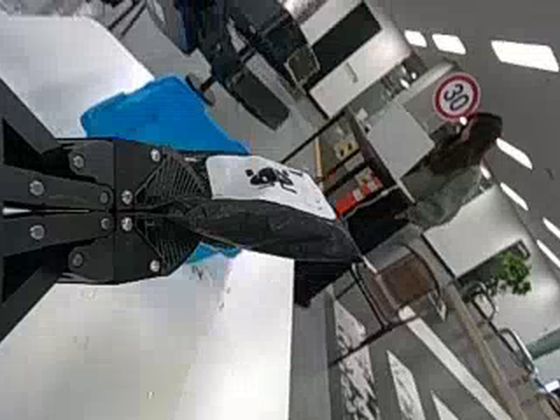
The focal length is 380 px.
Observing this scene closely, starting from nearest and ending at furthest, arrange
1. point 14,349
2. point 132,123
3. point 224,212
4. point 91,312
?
point 224,212
point 14,349
point 91,312
point 132,123

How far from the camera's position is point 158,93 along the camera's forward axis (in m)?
0.52

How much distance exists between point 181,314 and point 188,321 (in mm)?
11

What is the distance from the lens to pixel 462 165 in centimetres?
215.3

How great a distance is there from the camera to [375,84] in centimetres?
726.6

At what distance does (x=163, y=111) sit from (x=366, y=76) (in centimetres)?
728.7

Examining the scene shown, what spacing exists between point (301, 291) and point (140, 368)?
6.657 ft

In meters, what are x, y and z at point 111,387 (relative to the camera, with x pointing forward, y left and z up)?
(0.329, 0.138, -0.147)

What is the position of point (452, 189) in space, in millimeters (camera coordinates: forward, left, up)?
(2172, -1030, 121)

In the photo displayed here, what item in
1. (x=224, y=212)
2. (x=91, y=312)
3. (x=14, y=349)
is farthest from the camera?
(x=91, y=312)

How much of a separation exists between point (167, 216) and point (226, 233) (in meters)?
0.03

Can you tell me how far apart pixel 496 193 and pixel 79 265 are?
8521 mm

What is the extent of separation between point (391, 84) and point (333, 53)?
4.220 feet

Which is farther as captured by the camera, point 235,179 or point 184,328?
point 184,328

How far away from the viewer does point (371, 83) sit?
7184 mm

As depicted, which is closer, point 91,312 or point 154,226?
point 154,226

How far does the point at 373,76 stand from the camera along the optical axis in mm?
7139

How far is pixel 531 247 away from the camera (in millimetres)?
7570

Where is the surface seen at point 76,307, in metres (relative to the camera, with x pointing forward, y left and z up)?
(0.350, 0.176, -0.085)

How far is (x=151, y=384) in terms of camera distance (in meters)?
0.36

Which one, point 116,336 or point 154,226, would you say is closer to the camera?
point 154,226

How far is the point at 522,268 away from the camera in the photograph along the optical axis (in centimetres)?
734.3

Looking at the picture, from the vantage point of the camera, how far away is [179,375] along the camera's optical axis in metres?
0.39
